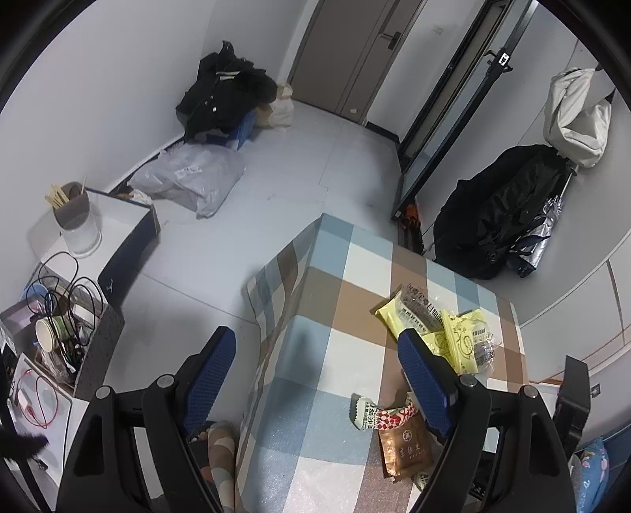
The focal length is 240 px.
(1) is the surface at (x=289, y=144) nearer to camera compared to the surface at (x=179, y=173)
Return a boolean.
Solution: false
(2) Determine the distance from the surface at (x=289, y=144) to the surface at (x=346, y=161).
Solution: ~360 mm
(3) What is the distance between the camera and the surface at (x=346, y=161)?
Solution: ~1387 mm
(4) How far back from the lens is the surface at (x=458, y=402)?
Solution: ~62 mm
(5) distance from the surface at (x=351, y=70) to the surface at (x=179, y=173)?
Solution: ~1906 mm
(6) How far off is the surface at (x=358, y=255) from the surface at (x=458, y=402)?
Solution: ~244 mm
(7) How far does the camera sit from the surface at (x=358, y=255)?
Solution: ~298 mm
